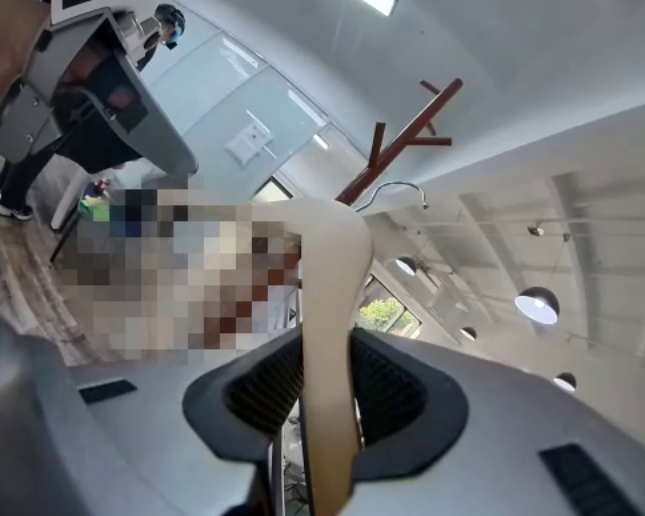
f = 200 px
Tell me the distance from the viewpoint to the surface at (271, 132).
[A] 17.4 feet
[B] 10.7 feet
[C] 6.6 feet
C

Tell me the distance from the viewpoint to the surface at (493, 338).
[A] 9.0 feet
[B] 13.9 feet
B

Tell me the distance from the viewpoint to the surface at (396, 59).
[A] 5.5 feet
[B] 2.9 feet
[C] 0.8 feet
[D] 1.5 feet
A

